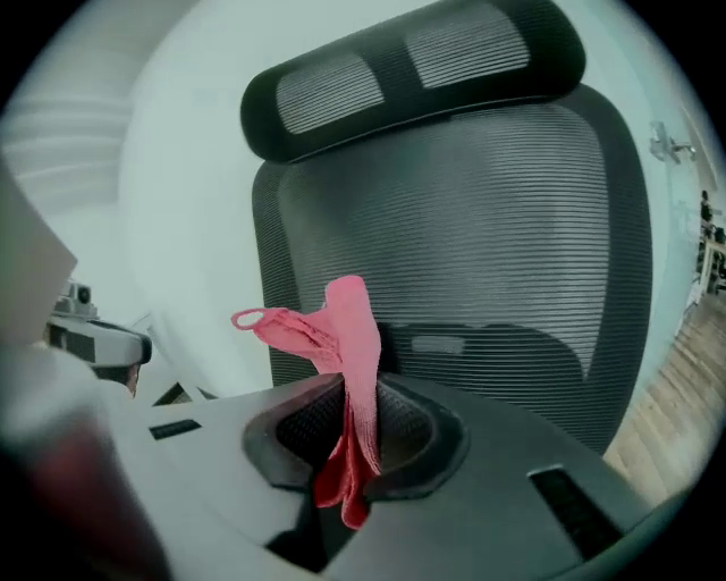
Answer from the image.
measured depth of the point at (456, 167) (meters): 0.13
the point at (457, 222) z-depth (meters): 0.13
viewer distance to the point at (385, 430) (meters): 0.08
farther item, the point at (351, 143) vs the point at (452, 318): point at (351, 143)
